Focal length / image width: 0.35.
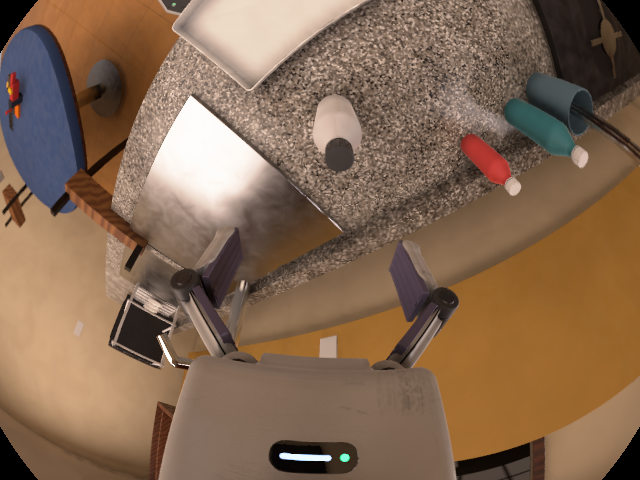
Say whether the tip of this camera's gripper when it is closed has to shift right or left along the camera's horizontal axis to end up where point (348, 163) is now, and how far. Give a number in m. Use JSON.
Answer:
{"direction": "right", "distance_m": 0.032}

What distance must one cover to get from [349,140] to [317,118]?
67 mm

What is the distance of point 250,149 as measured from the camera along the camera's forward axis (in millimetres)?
424

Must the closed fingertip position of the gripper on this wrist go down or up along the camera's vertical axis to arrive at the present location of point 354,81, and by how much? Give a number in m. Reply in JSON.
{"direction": "up", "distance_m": 0.293}

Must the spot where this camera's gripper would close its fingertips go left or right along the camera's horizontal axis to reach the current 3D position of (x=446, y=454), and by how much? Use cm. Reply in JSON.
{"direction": "right", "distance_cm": 3.1}

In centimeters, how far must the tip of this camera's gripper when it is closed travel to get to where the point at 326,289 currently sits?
124.1

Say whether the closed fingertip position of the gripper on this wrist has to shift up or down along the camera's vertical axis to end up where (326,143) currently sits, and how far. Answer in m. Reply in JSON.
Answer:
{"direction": "up", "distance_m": 0.122}

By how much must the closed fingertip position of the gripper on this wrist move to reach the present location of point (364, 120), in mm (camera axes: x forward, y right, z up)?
(251, 88, 239)

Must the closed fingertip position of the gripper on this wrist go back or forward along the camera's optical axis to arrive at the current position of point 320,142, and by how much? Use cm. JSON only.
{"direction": "forward", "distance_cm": 12.9}

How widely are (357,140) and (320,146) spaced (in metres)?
0.05

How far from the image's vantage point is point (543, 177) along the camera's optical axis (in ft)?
2.21

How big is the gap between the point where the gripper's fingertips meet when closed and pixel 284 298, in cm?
151.9

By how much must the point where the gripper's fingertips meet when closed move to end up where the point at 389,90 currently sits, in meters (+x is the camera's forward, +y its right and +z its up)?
(0.201, 0.131, 0.284)

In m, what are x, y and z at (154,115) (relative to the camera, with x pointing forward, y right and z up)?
(0.355, -0.379, 0.285)

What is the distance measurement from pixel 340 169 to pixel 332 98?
0.18 m

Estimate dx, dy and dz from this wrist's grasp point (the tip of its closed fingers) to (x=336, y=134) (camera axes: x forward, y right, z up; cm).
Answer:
(10.7, 2.1, 13.0)

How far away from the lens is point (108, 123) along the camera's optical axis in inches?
40.85

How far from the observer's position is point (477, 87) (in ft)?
0.97

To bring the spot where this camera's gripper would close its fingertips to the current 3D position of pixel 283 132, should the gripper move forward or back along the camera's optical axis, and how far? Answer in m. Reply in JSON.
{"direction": "forward", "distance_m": 0.276}

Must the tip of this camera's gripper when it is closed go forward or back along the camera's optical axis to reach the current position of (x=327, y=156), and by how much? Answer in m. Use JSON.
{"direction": "forward", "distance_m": 0.088}
